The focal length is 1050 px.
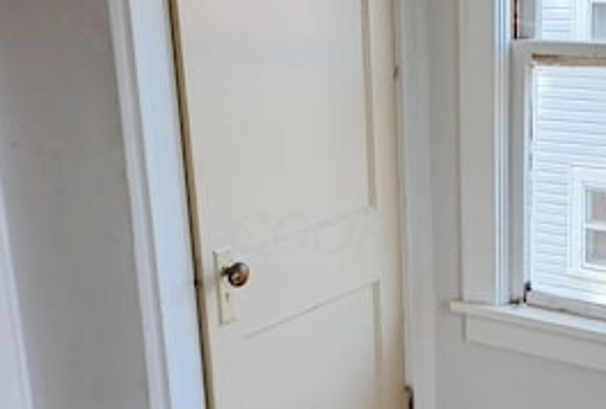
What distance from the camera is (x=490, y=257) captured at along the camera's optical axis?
2.73m

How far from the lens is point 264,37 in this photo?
7.68 ft

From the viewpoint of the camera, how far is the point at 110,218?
7.26ft

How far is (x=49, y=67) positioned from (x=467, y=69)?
103 cm

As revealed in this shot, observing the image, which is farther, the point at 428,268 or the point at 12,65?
the point at 428,268

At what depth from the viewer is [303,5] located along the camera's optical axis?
2.42 metres

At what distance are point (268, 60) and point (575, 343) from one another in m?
1.04

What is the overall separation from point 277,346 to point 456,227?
2.03 feet

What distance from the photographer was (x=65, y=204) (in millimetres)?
2302

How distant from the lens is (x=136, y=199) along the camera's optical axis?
7.10 ft

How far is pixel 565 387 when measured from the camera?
267cm

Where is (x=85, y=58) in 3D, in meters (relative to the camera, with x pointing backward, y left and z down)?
(-2.16, 0.43, -0.29)

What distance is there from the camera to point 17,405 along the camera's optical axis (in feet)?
8.28

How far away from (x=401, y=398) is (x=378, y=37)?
3.27 feet

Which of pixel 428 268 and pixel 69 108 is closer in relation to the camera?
pixel 69 108

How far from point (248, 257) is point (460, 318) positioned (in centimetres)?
74

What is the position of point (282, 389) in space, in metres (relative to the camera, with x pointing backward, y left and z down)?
(-2.54, 0.05, 0.45)

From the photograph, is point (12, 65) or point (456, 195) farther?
point (456, 195)

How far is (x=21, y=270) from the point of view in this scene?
2459 millimetres

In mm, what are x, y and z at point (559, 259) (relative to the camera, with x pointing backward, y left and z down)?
(-2662, -658, 141)

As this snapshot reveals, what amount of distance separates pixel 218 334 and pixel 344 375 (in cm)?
49
